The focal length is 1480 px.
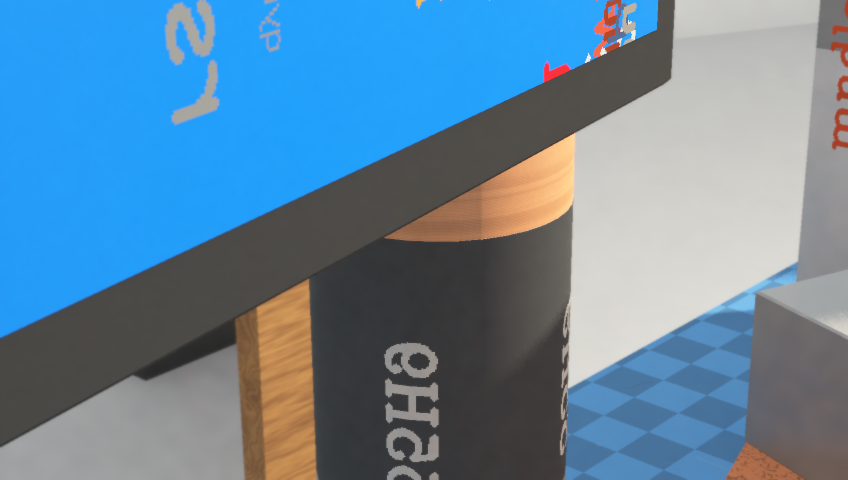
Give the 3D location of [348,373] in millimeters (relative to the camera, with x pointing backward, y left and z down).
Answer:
(-315, 16, 28)

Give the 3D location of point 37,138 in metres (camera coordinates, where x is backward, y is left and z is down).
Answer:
(-0.139, 0.036, -0.010)

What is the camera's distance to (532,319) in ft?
1.017

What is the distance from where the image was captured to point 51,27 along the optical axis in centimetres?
13.8

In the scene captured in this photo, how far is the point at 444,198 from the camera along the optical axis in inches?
8.22

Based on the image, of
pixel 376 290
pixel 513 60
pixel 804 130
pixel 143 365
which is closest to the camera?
pixel 143 365

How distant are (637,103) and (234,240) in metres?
3.416

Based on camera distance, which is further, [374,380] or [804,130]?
[804,130]

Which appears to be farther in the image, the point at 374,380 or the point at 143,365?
the point at 374,380

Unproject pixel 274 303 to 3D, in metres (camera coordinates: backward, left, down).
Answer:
(-1.532, 0.155, 0.066)

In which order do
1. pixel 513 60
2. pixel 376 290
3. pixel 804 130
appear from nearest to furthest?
pixel 513 60
pixel 376 290
pixel 804 130

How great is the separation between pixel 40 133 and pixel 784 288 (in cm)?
30.9

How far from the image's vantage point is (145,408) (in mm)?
2055

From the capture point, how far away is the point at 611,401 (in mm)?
460

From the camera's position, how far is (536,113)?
0.229m

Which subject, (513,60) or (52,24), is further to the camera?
(513,60)

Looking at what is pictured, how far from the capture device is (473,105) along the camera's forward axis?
0.210m

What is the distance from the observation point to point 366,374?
0.311 metres

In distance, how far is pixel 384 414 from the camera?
0.312 meters

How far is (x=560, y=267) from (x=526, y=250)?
0.014 meters

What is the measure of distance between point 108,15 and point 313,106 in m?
0.037

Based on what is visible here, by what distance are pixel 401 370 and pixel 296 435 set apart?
131.7cm
